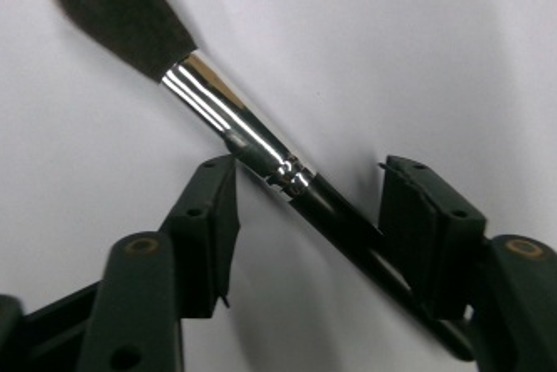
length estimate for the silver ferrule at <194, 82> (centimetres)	4.8
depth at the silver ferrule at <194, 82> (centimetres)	9.9
